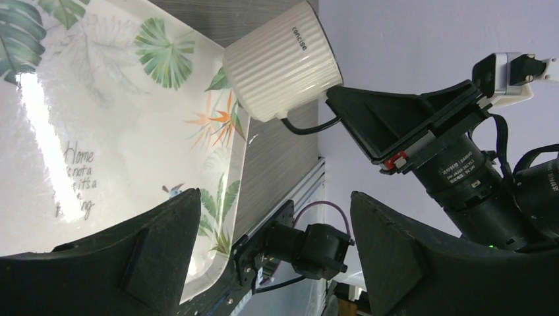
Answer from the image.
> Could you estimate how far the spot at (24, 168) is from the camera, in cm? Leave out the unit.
19.3
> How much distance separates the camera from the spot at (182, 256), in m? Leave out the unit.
0.123
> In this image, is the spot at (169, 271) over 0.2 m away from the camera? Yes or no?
no
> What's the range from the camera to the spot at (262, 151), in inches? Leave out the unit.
19.2
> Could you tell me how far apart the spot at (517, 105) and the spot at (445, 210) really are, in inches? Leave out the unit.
16.2
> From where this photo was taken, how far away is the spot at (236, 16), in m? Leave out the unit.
0.375
